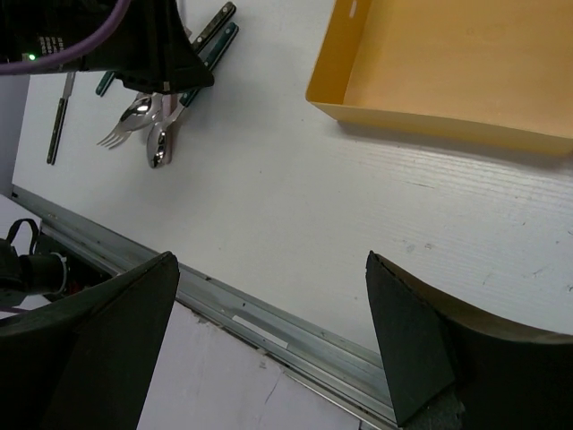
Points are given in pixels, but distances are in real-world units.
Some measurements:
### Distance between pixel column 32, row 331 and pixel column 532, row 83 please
33.2 cm

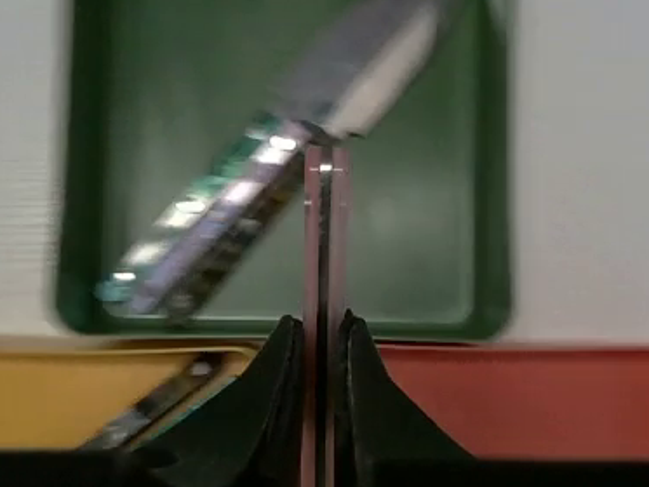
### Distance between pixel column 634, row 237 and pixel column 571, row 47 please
10.6 cm

